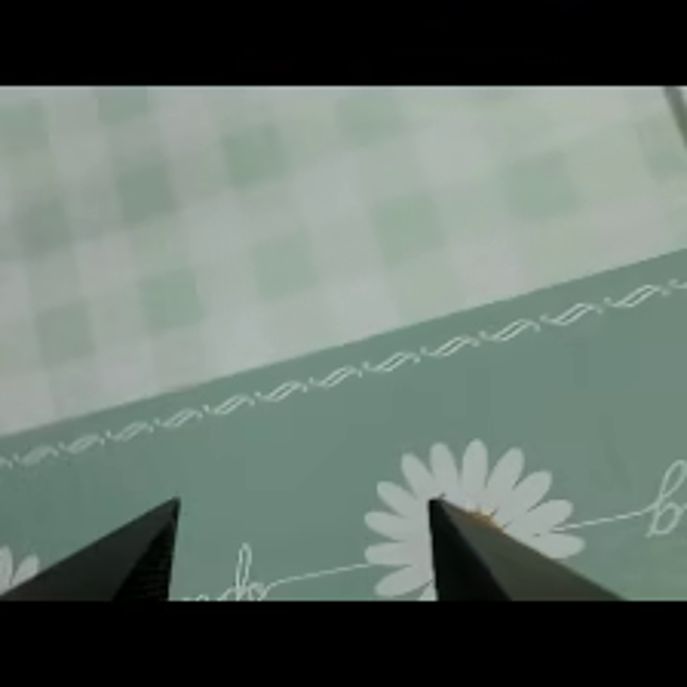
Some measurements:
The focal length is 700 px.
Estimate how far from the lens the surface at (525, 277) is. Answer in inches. 16.4 in.
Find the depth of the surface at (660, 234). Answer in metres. 0.401 m.
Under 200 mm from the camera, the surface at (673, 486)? No.
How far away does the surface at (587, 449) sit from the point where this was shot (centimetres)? 39.5 cm.
